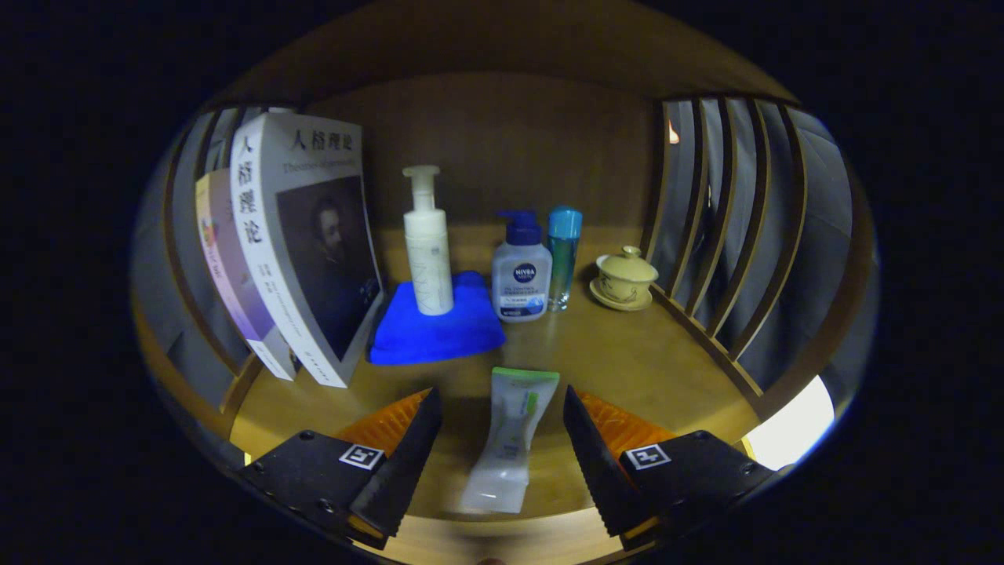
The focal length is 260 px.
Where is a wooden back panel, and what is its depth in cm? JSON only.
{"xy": [503, 141], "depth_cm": 27.0}
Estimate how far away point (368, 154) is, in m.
0.250
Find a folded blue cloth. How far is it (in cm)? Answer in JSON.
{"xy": [435, 321], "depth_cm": 25.9}
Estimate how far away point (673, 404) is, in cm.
17.8
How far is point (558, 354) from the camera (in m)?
0.249
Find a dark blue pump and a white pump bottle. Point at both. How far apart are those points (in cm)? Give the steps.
Dark blue pump: pixel (520, 271), depth ≈ 24.9 cm
White pump bottle: pixel (427, 247), depth ≈ 24.3 cm
Difference in the image plane ≈ 9.6 cm
Depth difference = 24.9 - 24.3 = 0.6 cm
Straight-line distance = √(difference in the image plane² + depth difference²) = √(9.6² + 0.6²) = 9.6 cm
